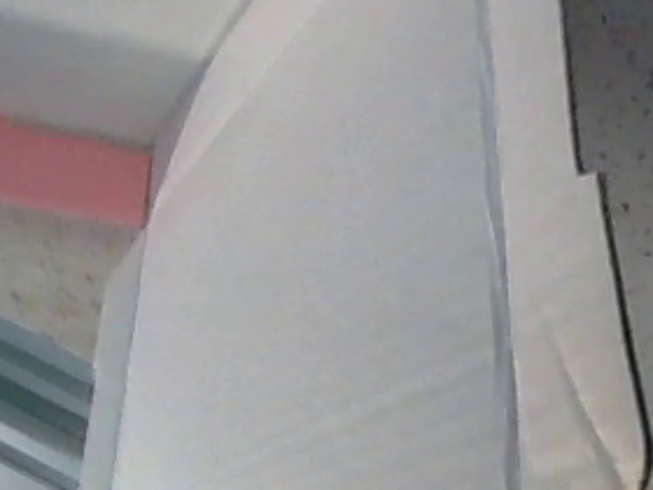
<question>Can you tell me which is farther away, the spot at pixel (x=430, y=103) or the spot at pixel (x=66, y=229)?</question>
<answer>The spot at pixel (x=66, y=229)</answer>
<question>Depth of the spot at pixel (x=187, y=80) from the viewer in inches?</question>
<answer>11.7 inches</answer>
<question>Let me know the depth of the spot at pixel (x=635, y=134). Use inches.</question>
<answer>10.8 inches</answer>
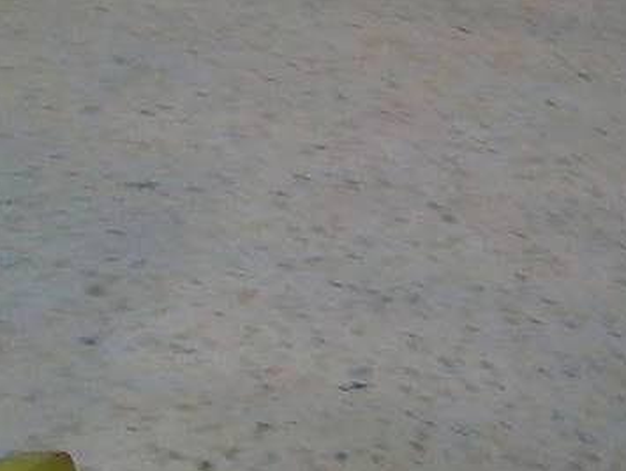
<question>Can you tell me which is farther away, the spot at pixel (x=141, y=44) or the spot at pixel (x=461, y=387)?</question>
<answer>The spot at pixel (x=141, y=44)</answer>
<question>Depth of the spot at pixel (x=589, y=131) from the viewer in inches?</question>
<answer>10.1 inches</answer>
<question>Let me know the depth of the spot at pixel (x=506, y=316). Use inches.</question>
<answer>7.9 inches</answer>
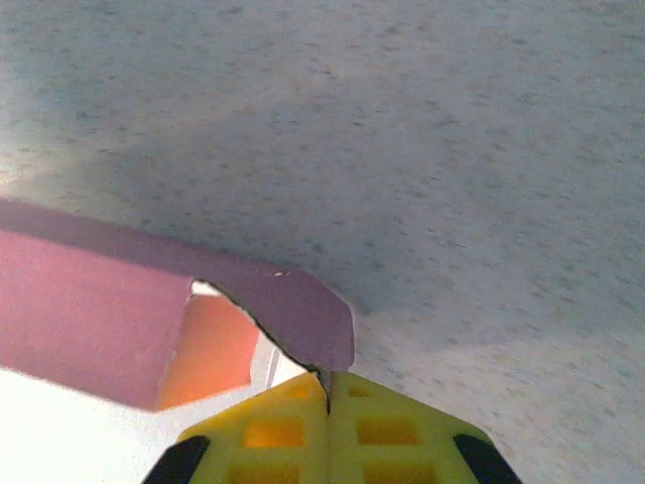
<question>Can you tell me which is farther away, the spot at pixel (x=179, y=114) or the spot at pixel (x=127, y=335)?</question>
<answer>The spot at pixel (x=179, y=114)</answer>
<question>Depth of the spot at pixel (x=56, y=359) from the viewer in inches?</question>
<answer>2.9 inches</answer>
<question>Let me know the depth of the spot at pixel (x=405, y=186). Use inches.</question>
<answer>7.9 inches</answer>
